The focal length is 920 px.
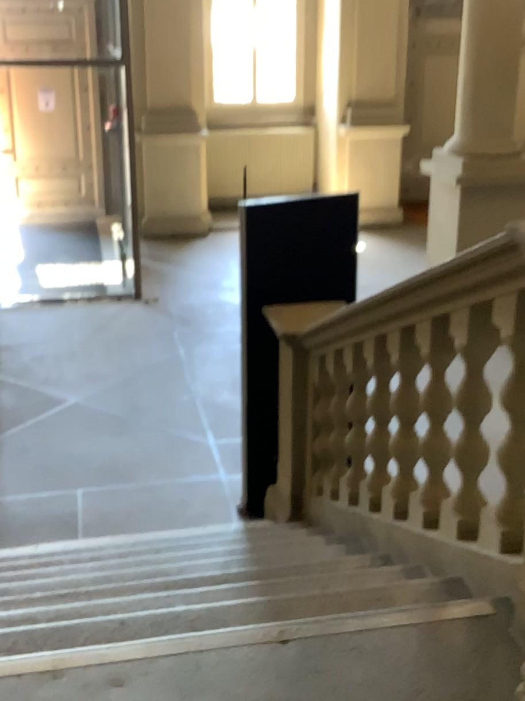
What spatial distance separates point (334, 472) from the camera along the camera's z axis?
4316mm

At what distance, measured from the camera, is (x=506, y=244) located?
2301 mm

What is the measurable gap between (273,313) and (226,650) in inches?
99.5

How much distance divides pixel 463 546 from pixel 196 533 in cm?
149

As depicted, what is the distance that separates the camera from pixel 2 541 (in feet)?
14.9

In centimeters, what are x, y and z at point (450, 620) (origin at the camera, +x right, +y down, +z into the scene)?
(47, 67, 239)

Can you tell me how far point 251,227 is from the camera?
4.90 metres

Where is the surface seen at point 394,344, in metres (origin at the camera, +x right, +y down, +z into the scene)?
(0.48, -0.03, 3.36)

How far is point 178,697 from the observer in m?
2.12

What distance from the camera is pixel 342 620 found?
241 cm

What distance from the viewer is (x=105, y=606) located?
2.87 metres

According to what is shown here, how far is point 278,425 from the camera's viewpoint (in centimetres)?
491

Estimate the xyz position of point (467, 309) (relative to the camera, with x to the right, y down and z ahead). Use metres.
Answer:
(0.60, -0.12, 2.71)

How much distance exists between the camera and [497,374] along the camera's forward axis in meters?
2.64
